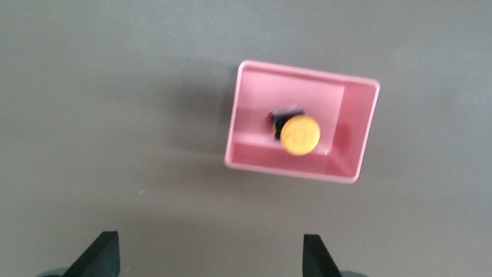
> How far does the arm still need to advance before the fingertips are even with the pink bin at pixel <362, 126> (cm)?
17.6 cm
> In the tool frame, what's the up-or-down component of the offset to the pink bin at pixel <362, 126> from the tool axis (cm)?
up by 4.0 cm
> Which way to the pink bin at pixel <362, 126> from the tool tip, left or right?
right
